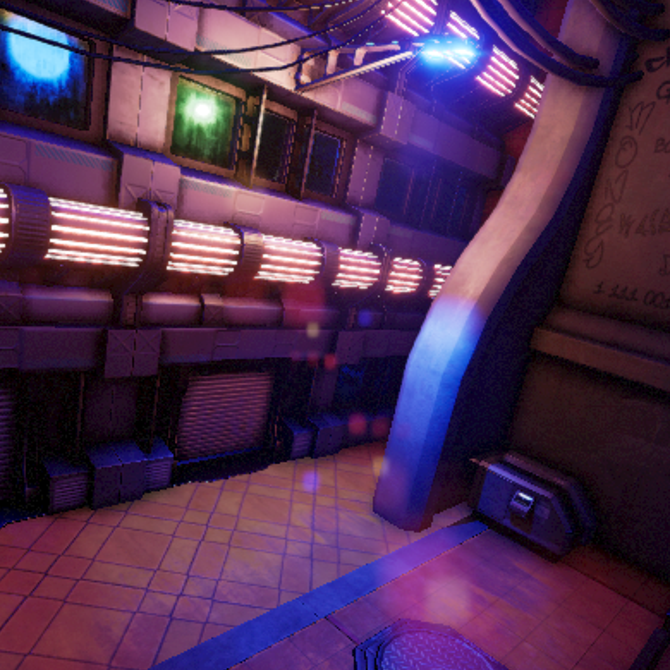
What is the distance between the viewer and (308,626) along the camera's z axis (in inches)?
275

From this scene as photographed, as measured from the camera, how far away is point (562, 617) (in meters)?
8.26

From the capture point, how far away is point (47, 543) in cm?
765

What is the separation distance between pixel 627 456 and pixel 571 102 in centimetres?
671

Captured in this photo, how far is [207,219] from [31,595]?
5.86m

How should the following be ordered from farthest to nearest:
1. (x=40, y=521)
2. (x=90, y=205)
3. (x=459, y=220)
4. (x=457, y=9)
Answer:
(x=459, y=220), (x=457, y=9), (x=40, y=521), (x=90, y=205)

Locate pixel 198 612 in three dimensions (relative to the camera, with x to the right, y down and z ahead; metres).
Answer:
(-1.78, 3.65, 6.87)

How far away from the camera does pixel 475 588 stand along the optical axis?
28.2ft

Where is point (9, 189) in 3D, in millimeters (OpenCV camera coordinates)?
(-3717, -1612, 6533)

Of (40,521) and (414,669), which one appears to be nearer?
(414,669)

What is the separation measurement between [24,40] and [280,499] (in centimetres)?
791

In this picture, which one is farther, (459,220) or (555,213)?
(459,220)

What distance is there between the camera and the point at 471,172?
14032 millimetres

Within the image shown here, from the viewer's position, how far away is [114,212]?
296 inches

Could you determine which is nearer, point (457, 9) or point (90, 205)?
point (90, 205)

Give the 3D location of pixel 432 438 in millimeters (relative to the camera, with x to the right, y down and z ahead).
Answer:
(1735, 1899, 9639)

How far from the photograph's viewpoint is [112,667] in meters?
5.79

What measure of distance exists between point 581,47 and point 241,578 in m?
10.6

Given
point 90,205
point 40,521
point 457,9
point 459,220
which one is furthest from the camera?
point 459,220

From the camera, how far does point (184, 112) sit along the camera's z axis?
9053 millimetres

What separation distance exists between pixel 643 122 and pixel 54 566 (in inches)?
500

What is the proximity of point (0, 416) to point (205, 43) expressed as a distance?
20.1 feet

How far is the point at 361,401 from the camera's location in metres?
14.3
